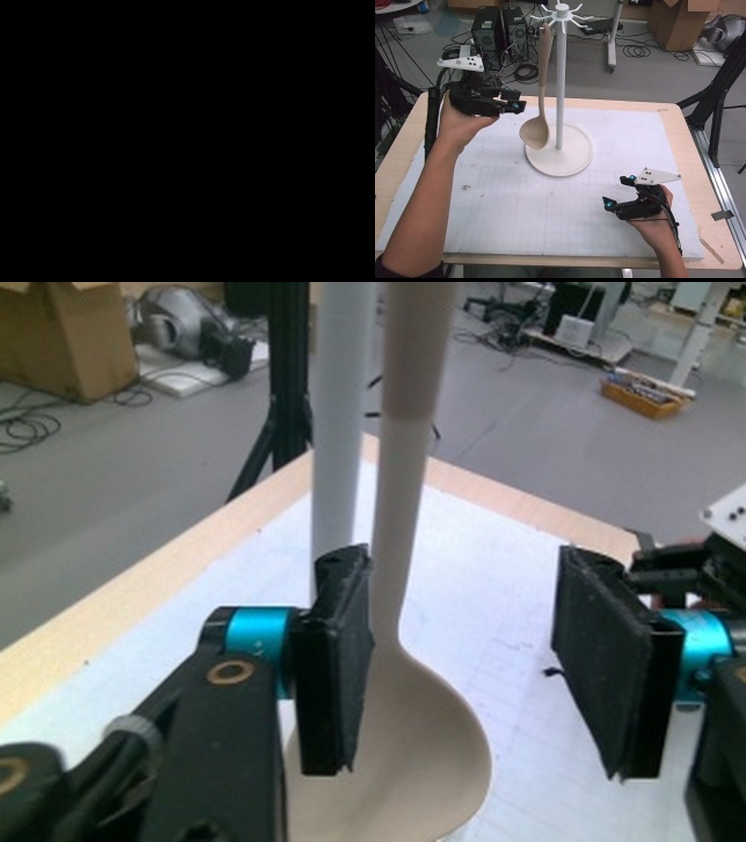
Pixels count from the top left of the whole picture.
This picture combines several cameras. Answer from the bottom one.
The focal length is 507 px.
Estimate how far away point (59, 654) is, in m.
0.385
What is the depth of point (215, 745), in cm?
5.5
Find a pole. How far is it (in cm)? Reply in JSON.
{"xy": [344, 423], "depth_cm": 18.1}
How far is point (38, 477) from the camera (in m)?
1.463
